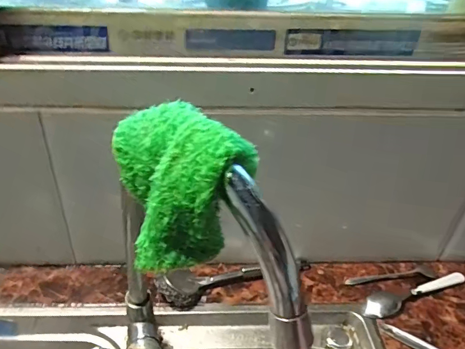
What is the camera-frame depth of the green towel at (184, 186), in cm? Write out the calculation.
Edge pixels: (182, 100), (182, 268)
Physical size across the line of sight ≈ 12.0 cm
Size in the image = 268 - 100 = 168 px
Focal length ≈ 430 px
Distance from the camera = focal length × physical size / size in the image = 430 × 12.0 / 168 = 30.7 cm
